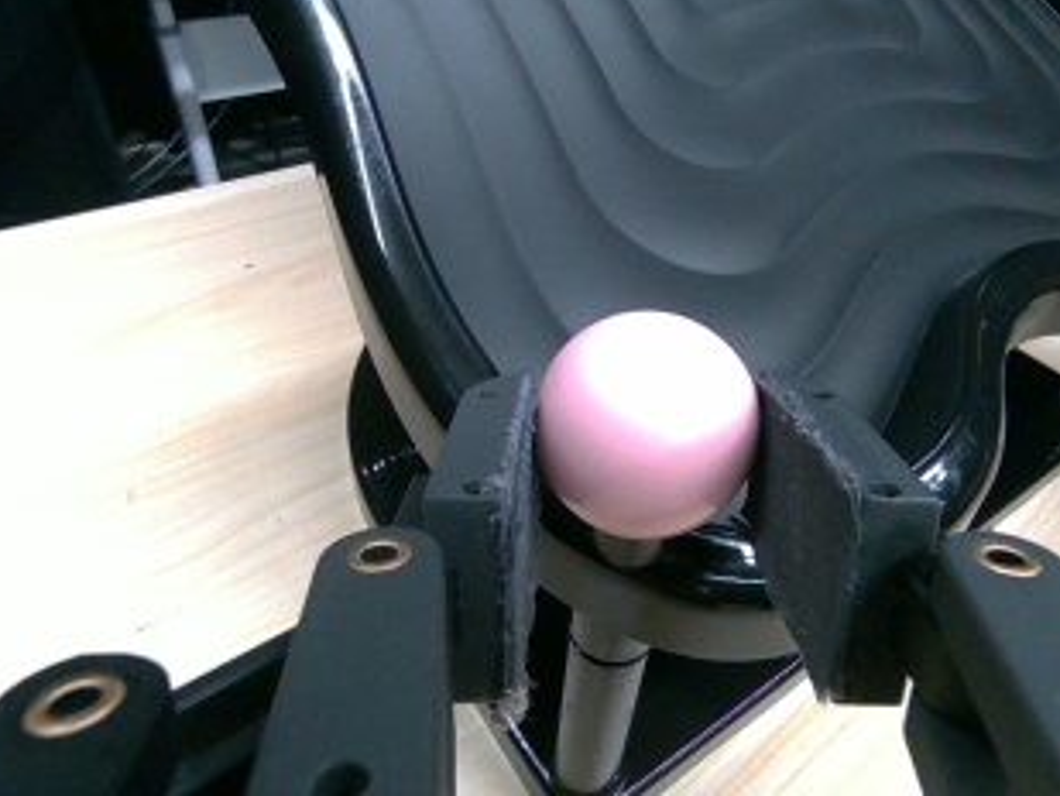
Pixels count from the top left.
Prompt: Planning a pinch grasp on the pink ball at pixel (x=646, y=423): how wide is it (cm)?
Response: approx. 2.6 cm

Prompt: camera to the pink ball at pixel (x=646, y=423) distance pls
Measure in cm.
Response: approx. 8.3 cm

